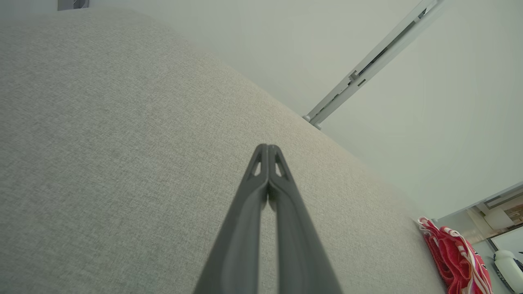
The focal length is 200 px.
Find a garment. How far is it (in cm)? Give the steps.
Location: (453, 257)
Edge pixels: (436, 264), (473, 248)
Size in the image = sqrt((473 - 436)^2 + (264 - 248)^2) = 40 px
Actual size ≈ 8.0 cm
Depth = focal length * actual size / size in the image = 200 * 8.0 / 40 = 40.0 cm
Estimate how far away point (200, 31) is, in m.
0.748
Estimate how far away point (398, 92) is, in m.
0.782
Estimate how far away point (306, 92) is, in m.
0.833
